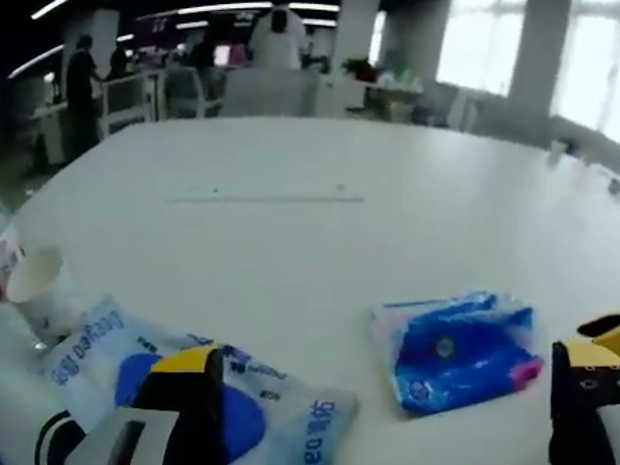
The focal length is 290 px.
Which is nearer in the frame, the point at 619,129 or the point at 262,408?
the point at 262,408

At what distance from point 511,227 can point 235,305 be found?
1.332 ft

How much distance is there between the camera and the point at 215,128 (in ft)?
2.64

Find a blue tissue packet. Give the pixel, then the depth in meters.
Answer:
(456, 348), 0.194 meters

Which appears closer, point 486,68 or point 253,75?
point 253,75

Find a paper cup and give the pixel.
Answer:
[36, 288]

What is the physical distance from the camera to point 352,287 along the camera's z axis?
279 mm

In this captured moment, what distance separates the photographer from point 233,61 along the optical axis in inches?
110.94

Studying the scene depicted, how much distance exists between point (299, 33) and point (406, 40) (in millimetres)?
3423

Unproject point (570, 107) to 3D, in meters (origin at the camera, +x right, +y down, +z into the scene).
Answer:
(2.100, -1.075, 1.550)

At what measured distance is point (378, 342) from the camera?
22.3cm

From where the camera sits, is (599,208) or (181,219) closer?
(181,219)

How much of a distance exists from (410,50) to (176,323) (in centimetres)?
556.2

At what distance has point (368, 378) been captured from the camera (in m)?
0.19

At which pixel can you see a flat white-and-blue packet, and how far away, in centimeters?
(253, 439), 14.3 centimeters

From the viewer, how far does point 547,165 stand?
2.475 feet

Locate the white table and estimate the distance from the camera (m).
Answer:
(323,204), 0.421 m

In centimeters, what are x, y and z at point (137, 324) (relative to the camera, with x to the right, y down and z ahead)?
(-15.3, 7.7, 21.3)

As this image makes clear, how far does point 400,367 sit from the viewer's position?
0.18 meters

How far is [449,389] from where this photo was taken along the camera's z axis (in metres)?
0.17

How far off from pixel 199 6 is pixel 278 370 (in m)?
6.00
